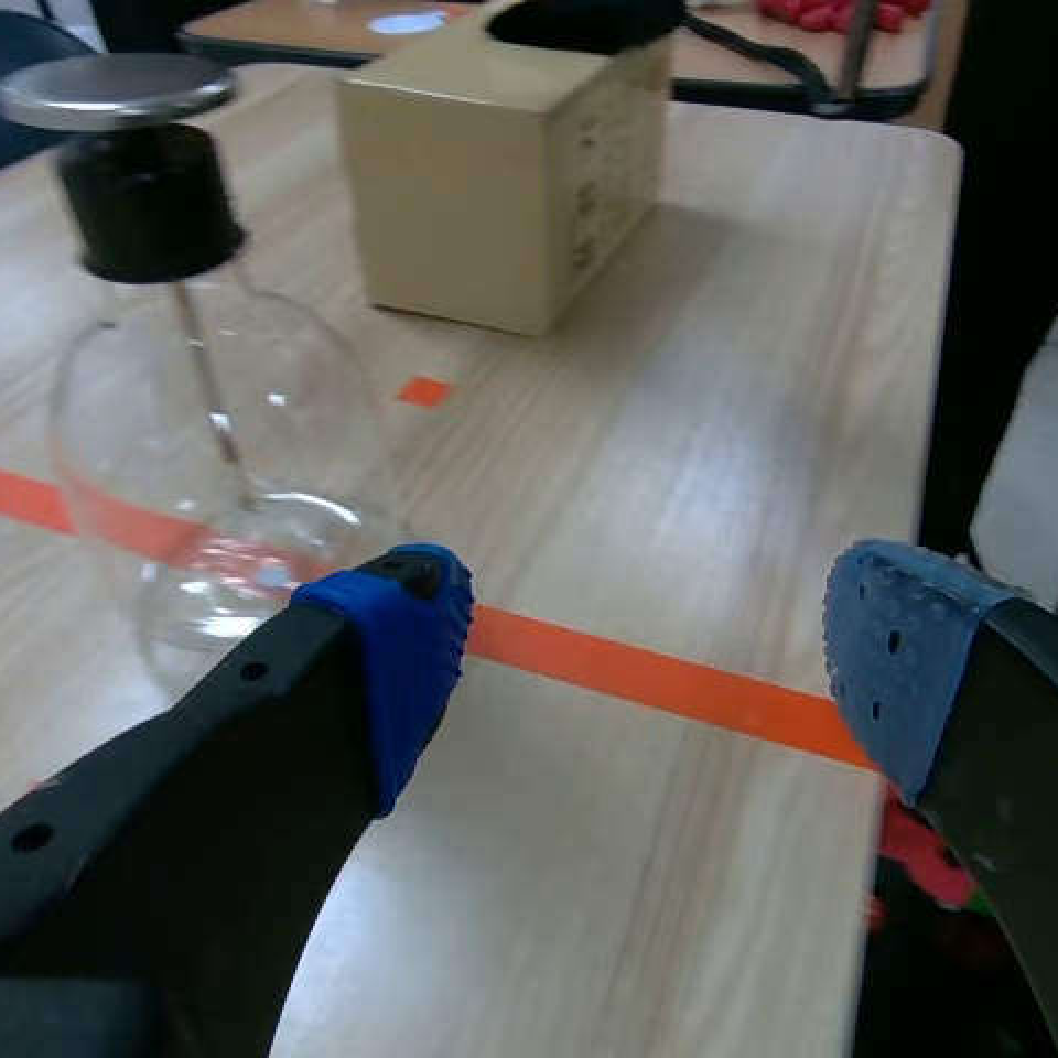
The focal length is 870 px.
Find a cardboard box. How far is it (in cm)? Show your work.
Location: (501, 159)
Edges: (462, 321), (517, 46)
Size in pixels = sqrt((517 - 462)^2 + (321 - 46)^2) = 280 px
True size: about 12.2 cm
Depth = focal length * true size / size in pixels = 870 * 12.2 / 280 = 37.9 cm
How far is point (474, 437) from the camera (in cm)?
34.8
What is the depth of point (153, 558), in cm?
23.5
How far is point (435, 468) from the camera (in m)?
0.33
